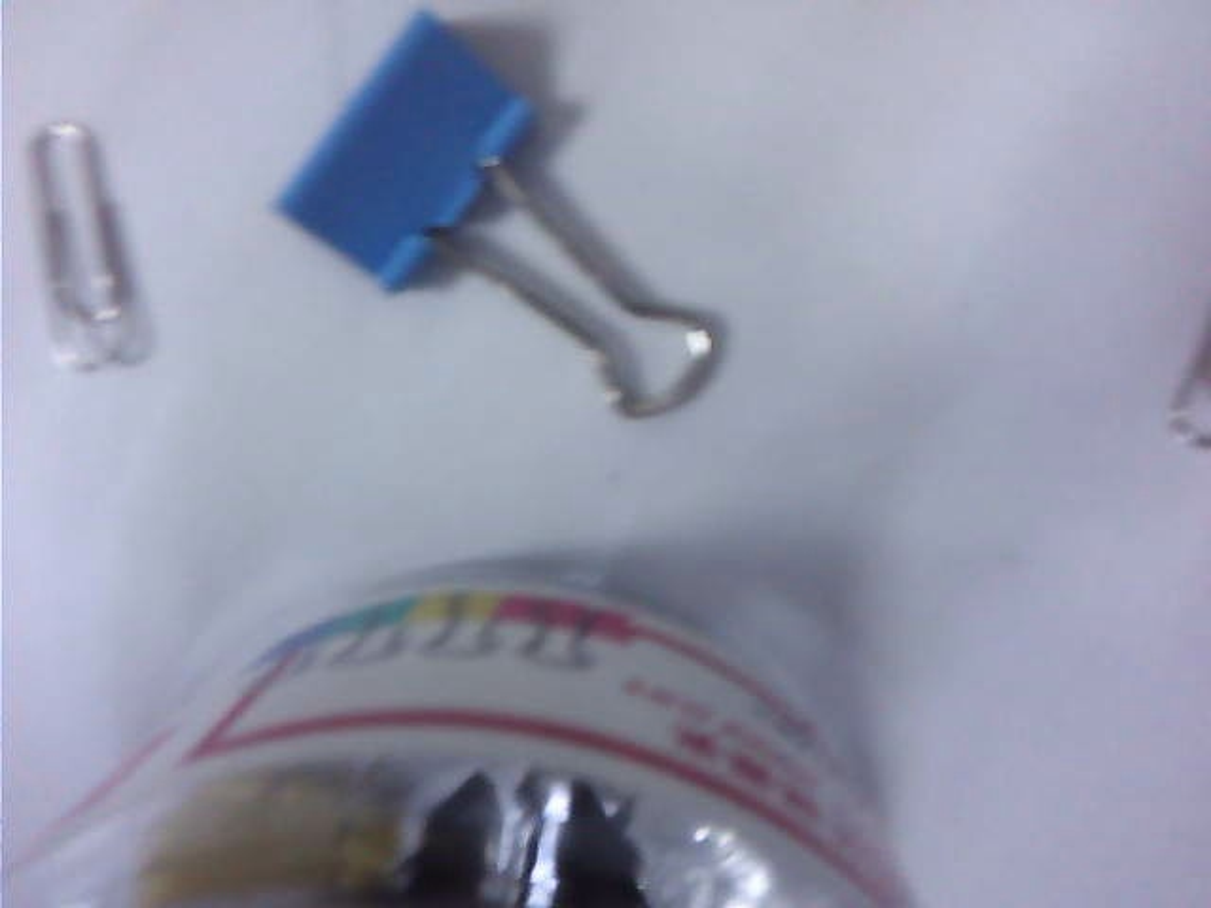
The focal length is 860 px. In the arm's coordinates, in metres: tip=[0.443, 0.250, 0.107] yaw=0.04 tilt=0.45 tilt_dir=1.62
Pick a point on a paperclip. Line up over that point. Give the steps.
Paperclip: pixel (89, 294)
Spot straight below the gripper: (548, 732)
Error right in the image ~ -0.054 m
Error up in the image ~ 0.053 m
Image right, in the arm's axes = (cos(yaw), sin(yaw)) = (cos(0.04), sin(0.04)) = (0.999, 0.040)
Image up, in the arm's axes = (-sin(yaw), cos(yaw)) = (-0.040, 0.999)
Move = error right * image right + error up * image up = -0.054 * (0.999, 0.040) + 0.053 * (-0.040, 0.999) = (-0.056, 0.051) m
Goal = tip + move = (0.443, 0.250) + (-0.056, 0.051) = (0.387, 0.301) m
Distance to move = sqrt((-0.056)**2 + 0.051**2) = 0.076 m
Lined up to begin with (within 0.02 m)? 0.076 >= 0.02, so no
